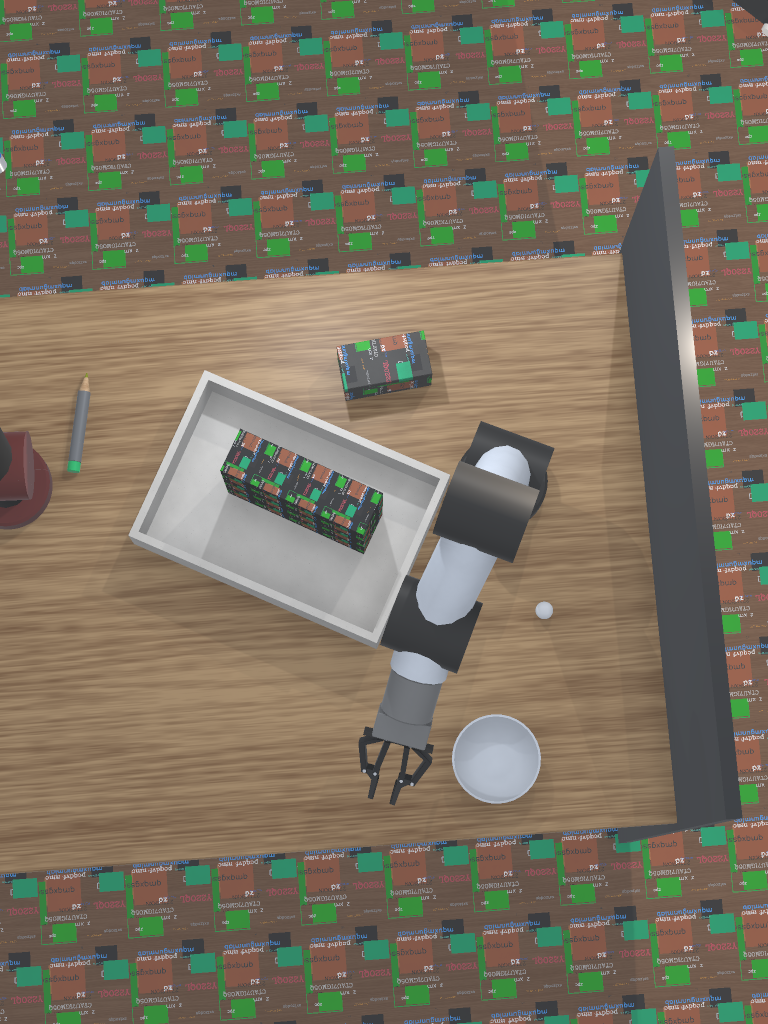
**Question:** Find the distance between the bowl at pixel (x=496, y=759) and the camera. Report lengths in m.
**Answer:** About 3.08 metres

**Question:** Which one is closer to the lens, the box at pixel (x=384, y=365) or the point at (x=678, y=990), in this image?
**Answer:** The box at pixel (x=384, y=365)

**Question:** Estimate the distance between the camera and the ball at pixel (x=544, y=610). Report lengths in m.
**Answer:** About 3.10 metres

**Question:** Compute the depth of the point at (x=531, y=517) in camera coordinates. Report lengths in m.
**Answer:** About 3.14 metres

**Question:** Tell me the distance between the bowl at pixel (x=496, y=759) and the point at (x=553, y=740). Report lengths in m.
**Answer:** About 0.09 metres

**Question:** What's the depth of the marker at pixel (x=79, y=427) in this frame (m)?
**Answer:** About 3.15 metres

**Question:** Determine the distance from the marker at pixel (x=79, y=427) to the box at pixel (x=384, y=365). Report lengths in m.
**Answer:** About 0.45 metres

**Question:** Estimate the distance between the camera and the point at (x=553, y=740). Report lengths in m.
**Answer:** About 3.09 metres

